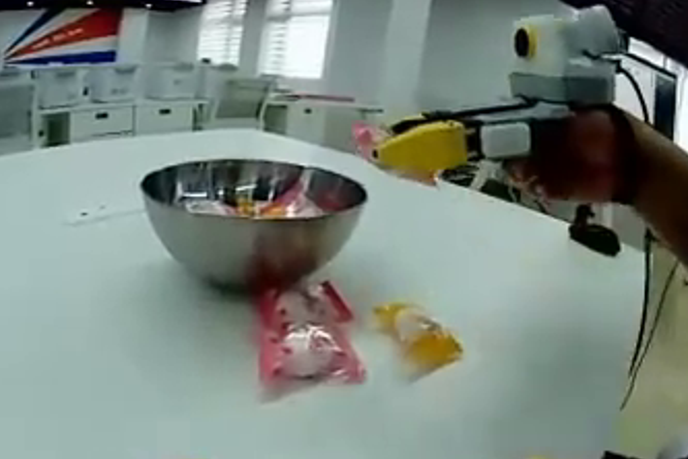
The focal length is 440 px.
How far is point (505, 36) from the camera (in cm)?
443.9
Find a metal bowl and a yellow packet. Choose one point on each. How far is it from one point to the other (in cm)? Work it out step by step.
Metal bowl: pixel (238, 253), depth ≈ 30.1 cm
Yellow packet: pixel (430, 346), depth ≈ 31.4 cm
Difference in the image plane ≈ 15.4 cm
Depth difference = 31.4 - 30.1 = 1.3 cm
Straight-line distance = √(difference in the image plane² + depth difference²) = √(15.4² + 1.3²) = 15.5 cm
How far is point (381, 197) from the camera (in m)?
0.732
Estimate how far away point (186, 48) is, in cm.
584.9
